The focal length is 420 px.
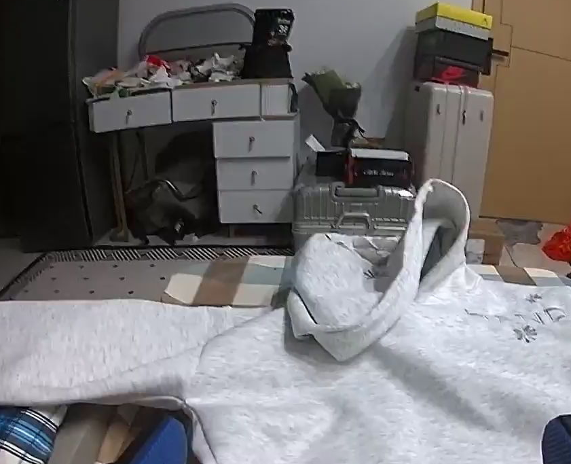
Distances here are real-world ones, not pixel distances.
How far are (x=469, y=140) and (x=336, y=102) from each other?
2.007ft

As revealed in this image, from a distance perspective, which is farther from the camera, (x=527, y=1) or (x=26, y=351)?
(x=527, y=1)

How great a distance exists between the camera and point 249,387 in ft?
1.20

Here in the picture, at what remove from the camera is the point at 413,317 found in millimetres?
464

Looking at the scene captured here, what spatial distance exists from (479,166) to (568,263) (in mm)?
627

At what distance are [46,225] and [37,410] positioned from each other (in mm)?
1904

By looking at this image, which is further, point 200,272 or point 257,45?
point 257,45

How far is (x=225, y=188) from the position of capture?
1781mm

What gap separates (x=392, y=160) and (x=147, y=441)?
143.7cm

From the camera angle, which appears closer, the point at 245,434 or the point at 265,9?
the point at 245,434

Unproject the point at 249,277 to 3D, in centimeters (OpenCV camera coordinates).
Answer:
(-5.6, 6.9, 64.5)

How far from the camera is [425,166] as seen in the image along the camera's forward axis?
1.59m

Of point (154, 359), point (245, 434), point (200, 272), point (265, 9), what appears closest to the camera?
point (245, 434)

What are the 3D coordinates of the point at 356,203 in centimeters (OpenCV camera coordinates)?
(25.2, -10.4, 148.3)

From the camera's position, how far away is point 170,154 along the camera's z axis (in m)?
2.10

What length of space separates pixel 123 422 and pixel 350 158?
4.085ft

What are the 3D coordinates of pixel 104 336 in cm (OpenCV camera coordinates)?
(-18.9, 9.8, 39.1)

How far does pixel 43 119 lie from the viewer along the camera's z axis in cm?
167.7

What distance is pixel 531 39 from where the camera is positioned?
1739mm

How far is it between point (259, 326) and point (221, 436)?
154mm

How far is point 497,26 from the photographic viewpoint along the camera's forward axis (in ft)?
5.75

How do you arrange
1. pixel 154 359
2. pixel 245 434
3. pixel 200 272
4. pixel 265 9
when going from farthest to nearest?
pixel 265 9 > pixel 200 272 > pixel 154 359 > pixel 245 434

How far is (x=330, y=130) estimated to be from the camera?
1943 mm
